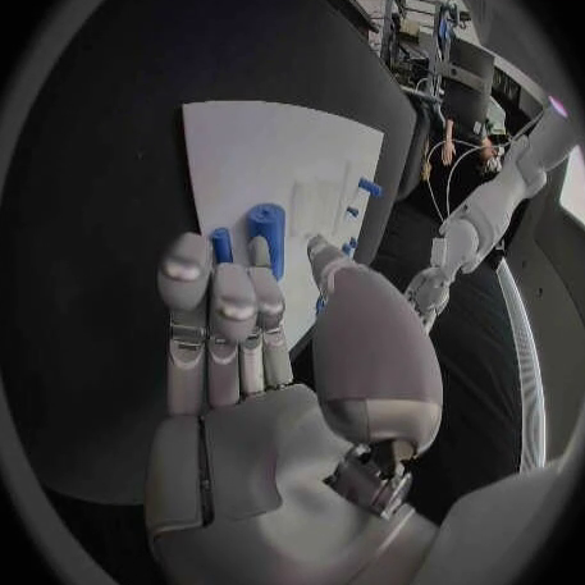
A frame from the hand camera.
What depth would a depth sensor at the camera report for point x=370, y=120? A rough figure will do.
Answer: around 9 inches
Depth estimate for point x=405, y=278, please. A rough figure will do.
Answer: around 48 inches
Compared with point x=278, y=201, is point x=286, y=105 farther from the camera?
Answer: no
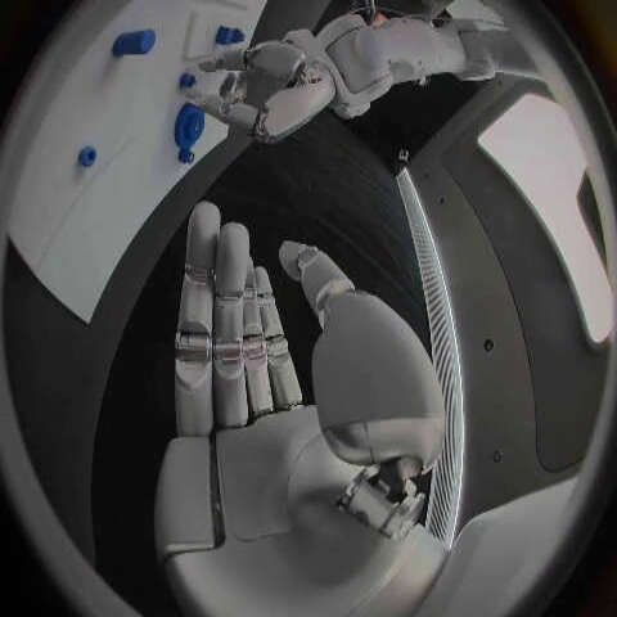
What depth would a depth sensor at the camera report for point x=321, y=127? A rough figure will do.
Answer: around 59 inches
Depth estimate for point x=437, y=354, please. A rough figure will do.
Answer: around 49 inches
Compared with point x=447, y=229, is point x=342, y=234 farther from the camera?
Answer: no
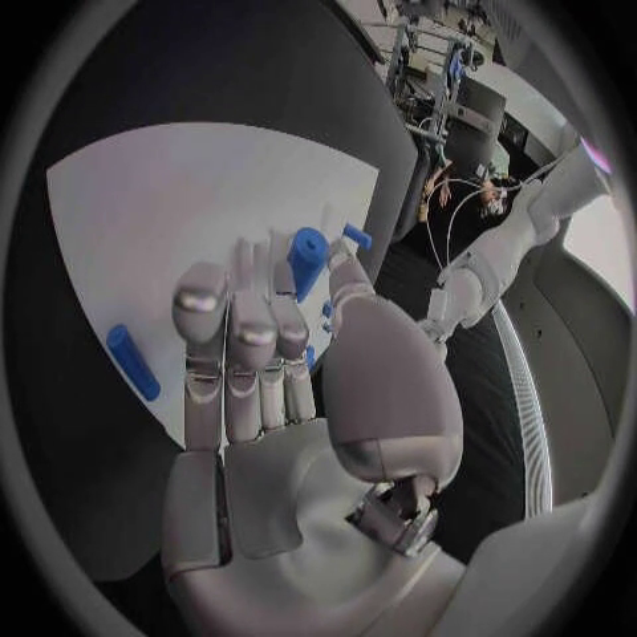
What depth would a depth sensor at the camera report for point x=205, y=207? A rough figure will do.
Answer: around 4 inches
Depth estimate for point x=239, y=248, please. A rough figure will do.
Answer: around 5 inches
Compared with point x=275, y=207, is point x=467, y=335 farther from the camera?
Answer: yes
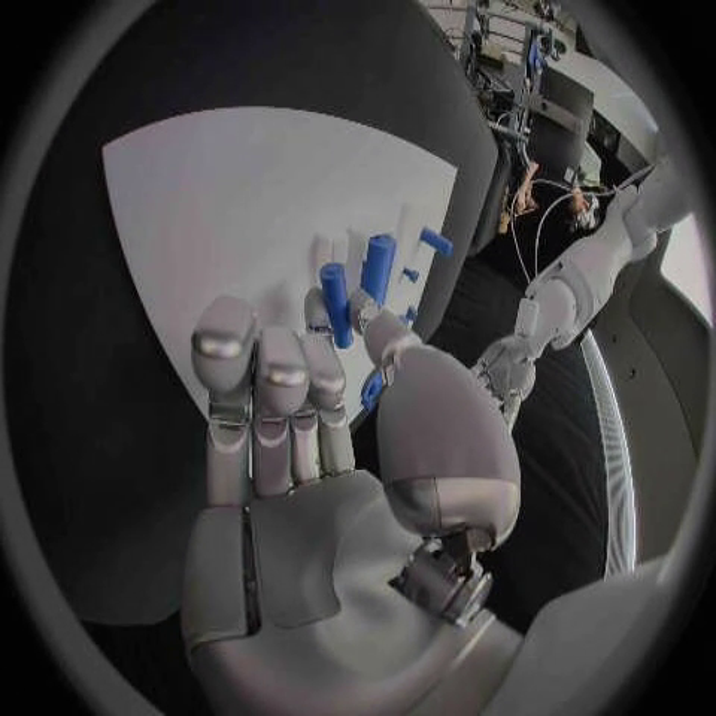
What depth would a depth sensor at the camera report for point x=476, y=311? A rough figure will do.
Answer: around 59 inches
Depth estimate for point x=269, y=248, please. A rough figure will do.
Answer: around 5 inches
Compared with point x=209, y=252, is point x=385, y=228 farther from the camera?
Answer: yes
